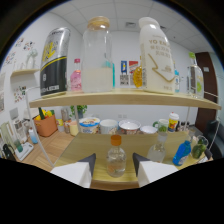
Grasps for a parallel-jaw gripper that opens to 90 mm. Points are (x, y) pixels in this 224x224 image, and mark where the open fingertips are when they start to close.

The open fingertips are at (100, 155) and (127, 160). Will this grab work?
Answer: No

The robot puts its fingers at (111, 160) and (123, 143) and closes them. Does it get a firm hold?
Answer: Yes

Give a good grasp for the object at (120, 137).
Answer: [[103, 147], [129, 152]]

